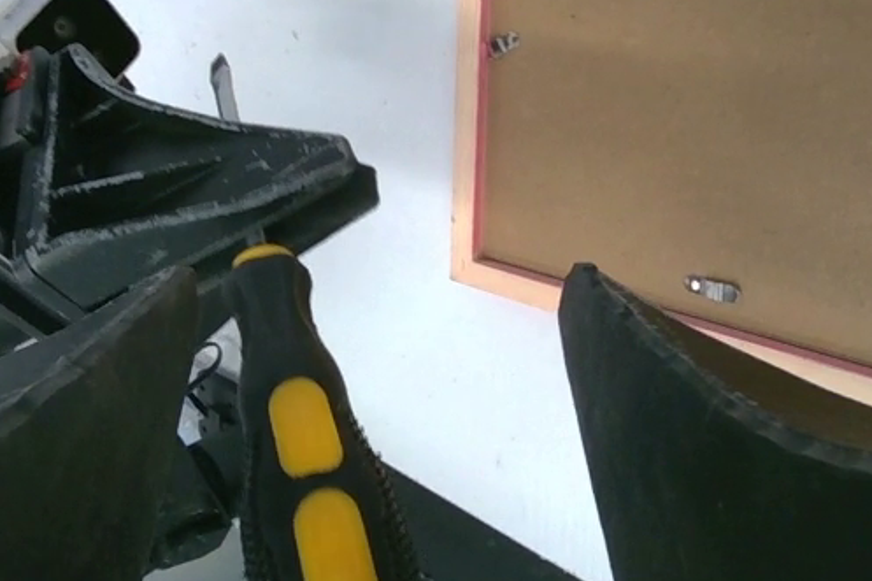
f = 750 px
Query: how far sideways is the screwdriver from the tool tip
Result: Left by 0.7 cm
